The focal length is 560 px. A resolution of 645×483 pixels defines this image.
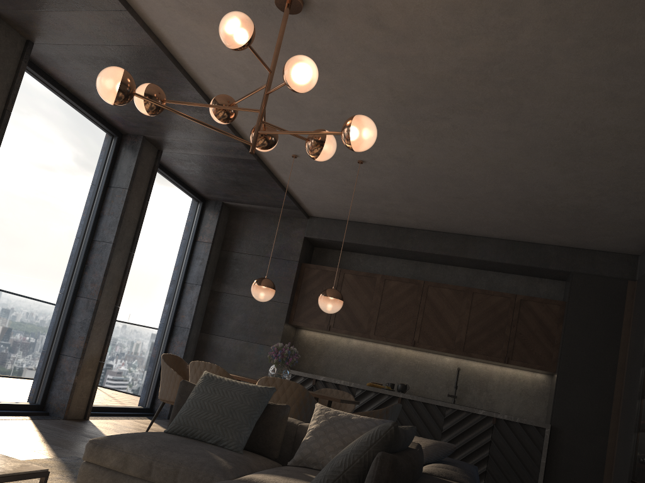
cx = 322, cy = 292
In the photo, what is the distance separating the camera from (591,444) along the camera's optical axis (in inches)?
240

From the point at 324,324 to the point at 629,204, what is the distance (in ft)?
12.5

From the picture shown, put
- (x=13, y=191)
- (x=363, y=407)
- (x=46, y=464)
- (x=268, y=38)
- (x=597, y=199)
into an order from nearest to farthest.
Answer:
1. (x=46, y=464)
2. (x=268, y=38)
3. (x=13, y=191)
4. (x=597, y=199)
5. (x=363, y=407)

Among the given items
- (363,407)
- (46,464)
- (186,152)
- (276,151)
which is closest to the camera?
(46,464)

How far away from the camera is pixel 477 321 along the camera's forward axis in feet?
22.6

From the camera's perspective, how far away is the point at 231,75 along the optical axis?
172 inches

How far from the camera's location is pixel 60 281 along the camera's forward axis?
5.49 meters

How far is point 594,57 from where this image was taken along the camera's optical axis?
3.28 m

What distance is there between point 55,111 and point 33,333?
2.08 m

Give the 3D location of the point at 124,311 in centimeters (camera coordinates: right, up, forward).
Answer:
(-232, -22, 650)

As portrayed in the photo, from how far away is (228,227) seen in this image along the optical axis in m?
7.94

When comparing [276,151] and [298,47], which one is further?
[276,151]

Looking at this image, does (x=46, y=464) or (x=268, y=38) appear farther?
(x=268, y=38)

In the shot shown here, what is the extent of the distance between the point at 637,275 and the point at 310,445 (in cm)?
497

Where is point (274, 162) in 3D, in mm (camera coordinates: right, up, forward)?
(-518, 1399, 5985)

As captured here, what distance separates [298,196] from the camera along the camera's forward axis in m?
6.93

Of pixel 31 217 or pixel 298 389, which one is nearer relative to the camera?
pixel 298 389

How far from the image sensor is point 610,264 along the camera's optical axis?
6.47 m

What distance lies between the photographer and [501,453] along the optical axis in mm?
6253

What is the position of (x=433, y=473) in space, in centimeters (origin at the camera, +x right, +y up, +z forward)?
(49, -80, 245)

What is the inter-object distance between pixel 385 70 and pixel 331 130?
114 cm

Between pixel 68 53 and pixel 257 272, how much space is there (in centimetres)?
377

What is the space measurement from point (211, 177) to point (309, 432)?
4.30m
